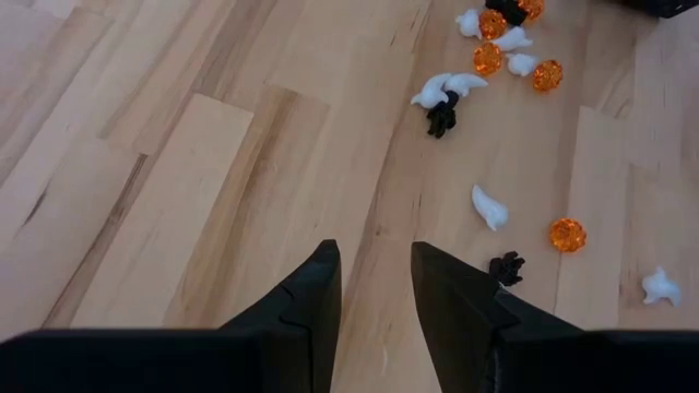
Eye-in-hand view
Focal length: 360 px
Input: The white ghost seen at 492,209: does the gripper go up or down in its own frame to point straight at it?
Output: down
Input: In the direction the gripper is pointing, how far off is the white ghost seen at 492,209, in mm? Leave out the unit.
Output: 124
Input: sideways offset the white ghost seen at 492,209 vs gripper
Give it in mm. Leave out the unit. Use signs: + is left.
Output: -83
